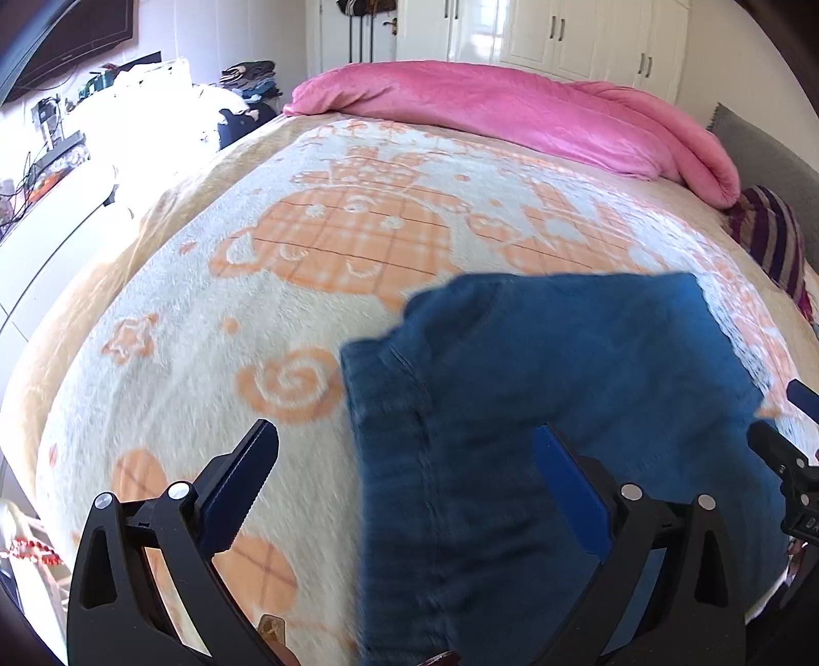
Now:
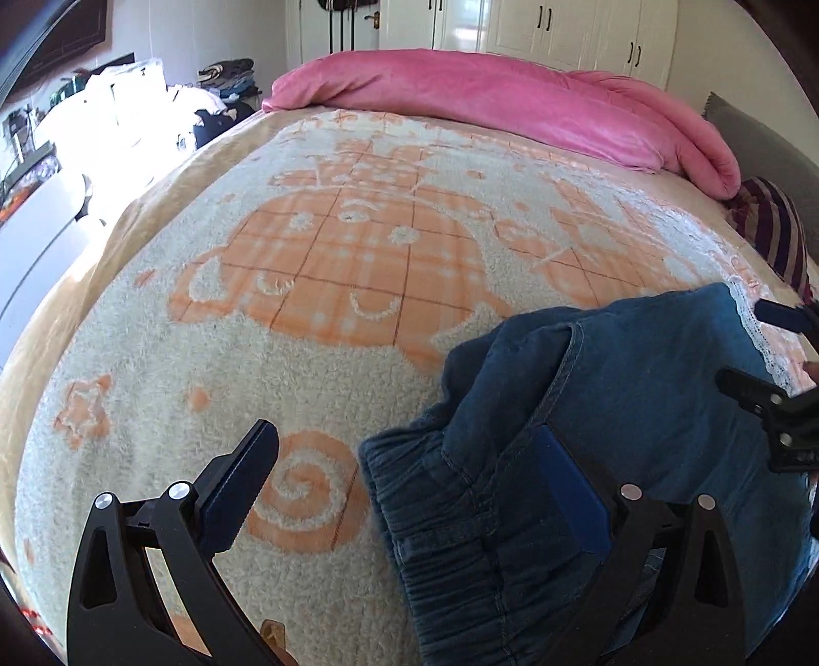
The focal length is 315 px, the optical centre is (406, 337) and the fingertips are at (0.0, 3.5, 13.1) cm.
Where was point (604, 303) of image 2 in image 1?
[549, 274]
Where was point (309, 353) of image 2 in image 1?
[314, 297]
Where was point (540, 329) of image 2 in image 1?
[479, 282]
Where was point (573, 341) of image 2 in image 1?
[503, 291]
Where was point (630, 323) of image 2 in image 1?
[568, 288]
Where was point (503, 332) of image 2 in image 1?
[449, 283]
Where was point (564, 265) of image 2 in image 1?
[522, 248]
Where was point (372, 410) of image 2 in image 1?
[354, 332]
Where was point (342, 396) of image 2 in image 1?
[334, 324]
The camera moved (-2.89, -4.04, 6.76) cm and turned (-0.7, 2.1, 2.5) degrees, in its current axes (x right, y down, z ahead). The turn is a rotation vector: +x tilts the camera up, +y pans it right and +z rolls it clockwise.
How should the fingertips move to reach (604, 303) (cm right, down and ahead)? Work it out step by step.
Match in image 1: (549, 274)
Lens distortion: too large to triangulate
Depth by eye: about 21.7 cm
Right of the camera: about 15.9 cm
Down from the camera: about -2.8 cm
Offset = (right, down, depth) - fingertips = (15.9, -2.8, 21.7) - (0.0, 3.5, 13.1) = (15.9, -6.3, 8.6) cm
Would the fingertips close on that exact spot? no
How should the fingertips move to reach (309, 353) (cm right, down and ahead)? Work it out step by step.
Match in image 1: (314, 297)
Lens distortion: small
Without the rotation = (314, 297) rotated by (0.7, -2.1, -2.5) degrees = (299, 297)
Parallax in y = 297 - 353 = -56 px
Pixels from centre = 297 - 337 = -40 px
Depth = (focal length * move down - pixels from centre * move ahead) / parallax = (315 * (-4.04) - (-40) * 6.76) / (-56) = (-1272.6 - (-270.4)) / (-56) = -1002.2 / (-56) = 17.9 cm
Right of the camera: about -5.7 cm
Down from the camera: about 0.9 cm
Offset = (right, down, depth) - fingertips = (-5.7, 0.9, 17.9) - (0.0, 3.5, 13.1) = (-5.7, -2.6, 4.8) cm
Would the fingertips close on that exact spot? no
